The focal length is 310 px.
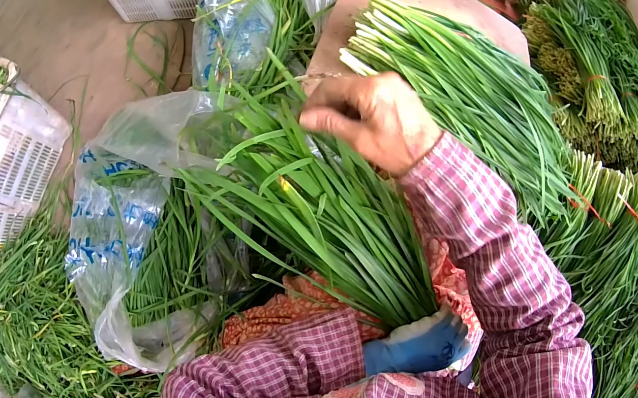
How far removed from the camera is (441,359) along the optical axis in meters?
0.32

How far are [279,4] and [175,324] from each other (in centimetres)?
70.7

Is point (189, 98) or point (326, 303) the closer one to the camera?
point (326, 303)

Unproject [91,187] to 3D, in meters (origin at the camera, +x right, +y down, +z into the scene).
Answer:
(-0.502, -0.036, 0.557)

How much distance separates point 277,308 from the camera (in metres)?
0.45

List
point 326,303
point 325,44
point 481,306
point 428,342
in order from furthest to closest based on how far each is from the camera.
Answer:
1. point 325,44
2. point 326,303
3. point 428,342
4. point 481,306

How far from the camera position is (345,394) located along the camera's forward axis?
0.27 metres

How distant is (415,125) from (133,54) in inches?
38.90

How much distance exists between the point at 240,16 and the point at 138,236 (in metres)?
0.48

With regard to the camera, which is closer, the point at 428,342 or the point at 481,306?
the point at 481,306

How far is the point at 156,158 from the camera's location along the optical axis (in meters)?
0.48

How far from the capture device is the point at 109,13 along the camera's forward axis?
842 mm

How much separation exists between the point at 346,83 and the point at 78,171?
66.5cm

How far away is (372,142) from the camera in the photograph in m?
0.23

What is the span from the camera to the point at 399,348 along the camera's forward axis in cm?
34.0

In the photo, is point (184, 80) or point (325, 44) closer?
point (325, 44)

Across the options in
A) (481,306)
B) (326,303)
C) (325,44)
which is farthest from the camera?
(325,44)

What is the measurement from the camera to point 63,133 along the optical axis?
69.5 centimetres

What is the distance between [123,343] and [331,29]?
0.70 meters

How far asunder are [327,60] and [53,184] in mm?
882

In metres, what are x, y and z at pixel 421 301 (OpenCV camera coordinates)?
(0.122, 0.118, 0.339)

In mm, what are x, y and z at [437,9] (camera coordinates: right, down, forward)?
(231, -371, 494)

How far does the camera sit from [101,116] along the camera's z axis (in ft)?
2.47
